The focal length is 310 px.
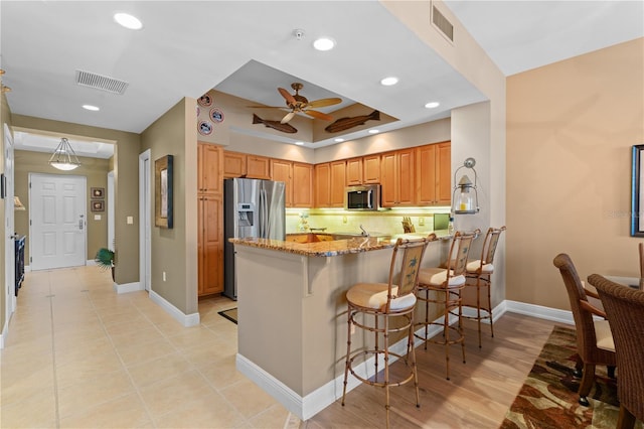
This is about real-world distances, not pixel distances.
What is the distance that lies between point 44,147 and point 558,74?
886 centimetres

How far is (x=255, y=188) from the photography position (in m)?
4.71

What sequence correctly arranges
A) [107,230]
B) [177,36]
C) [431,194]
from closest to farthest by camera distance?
[177,36], [431,194], [107,230]

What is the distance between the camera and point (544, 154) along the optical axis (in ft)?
11.9

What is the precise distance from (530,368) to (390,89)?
9.38ft

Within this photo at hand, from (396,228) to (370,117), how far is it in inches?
77.4

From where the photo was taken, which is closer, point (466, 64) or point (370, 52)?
point (370, 52)

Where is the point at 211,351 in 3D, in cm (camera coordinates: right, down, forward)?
(-102, 127, 283)

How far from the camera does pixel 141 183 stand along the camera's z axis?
495 centimetres

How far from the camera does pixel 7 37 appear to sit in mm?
2287

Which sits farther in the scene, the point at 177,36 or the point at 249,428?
the point at 177,36

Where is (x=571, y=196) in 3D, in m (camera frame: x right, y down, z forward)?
(2.83, -0.20, 3.47)

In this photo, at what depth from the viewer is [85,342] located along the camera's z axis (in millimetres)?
3014

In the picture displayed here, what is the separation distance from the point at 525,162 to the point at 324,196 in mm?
3495

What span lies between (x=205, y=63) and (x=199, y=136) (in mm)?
1886

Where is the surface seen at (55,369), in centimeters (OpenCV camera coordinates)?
(-220, 127, 252)

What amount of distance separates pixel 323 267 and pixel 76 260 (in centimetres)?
766

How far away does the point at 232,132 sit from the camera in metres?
5.05

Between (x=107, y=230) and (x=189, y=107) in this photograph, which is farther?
(x=107, y=230)

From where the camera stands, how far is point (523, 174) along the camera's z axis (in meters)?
3.78

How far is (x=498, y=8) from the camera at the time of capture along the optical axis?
2629mm

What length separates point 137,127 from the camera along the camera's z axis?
4.61 m

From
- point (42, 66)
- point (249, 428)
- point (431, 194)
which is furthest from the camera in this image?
point (431, 194)
